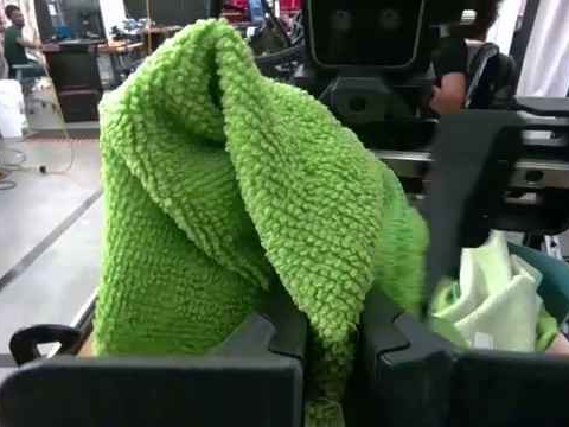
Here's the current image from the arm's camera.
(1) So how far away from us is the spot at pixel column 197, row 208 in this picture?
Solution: 0.09 metres.
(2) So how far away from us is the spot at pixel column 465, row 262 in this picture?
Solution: 0.52 metres.
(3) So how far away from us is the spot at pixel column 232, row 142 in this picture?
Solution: 0.09 metres.
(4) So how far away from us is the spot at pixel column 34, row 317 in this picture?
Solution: 1.91 metres.
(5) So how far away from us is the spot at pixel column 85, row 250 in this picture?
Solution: 2.44 metres.
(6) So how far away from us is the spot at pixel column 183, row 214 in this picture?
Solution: 0.09 metres.
